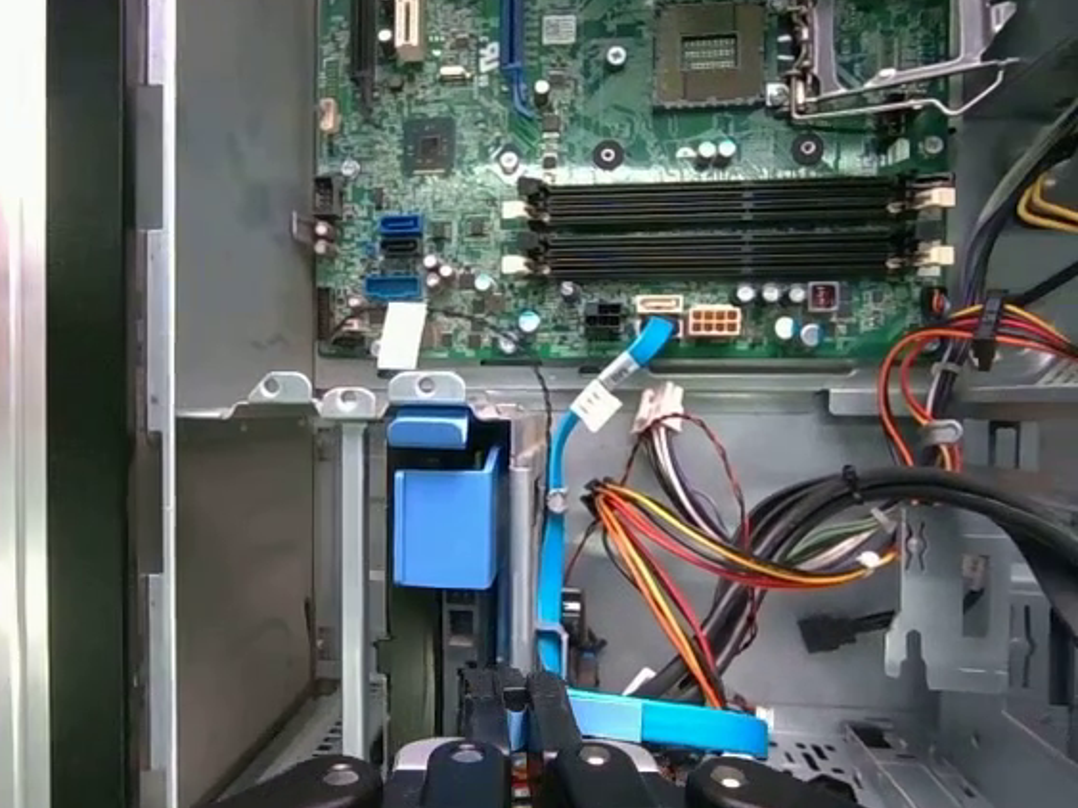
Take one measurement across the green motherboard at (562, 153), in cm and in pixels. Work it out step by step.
Actual size ≈ 24.4 cm
Endpoints: (318, 153), (948, 153)
Apparent size = 948 - 318 = 630 px
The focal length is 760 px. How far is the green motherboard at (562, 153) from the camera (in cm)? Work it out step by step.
Distance from the camera = focal length × actual size / apparent size = 760 × 24.4 / 630 = 29.4 cm
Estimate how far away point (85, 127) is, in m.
0.161
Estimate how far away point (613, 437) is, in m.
0.310
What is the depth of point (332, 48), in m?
0.315
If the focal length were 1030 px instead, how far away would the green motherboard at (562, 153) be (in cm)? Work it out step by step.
Distance from the camera = focal length × actual size / apparent size = 1030 × 24.4 / 630 = 39.9 cm
